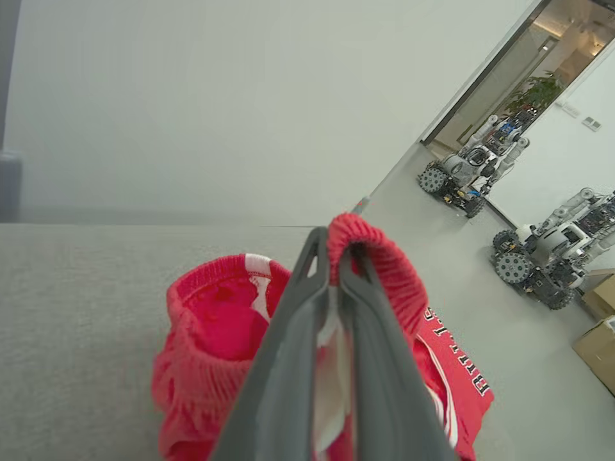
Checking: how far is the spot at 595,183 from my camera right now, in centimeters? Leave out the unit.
280.4
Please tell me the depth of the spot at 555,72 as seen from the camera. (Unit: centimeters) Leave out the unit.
316.7
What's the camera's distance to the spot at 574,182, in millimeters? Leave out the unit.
2949
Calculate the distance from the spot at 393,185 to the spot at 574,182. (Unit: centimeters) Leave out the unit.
212.4
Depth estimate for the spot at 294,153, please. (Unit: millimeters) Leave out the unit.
746
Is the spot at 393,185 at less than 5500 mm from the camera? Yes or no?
yes
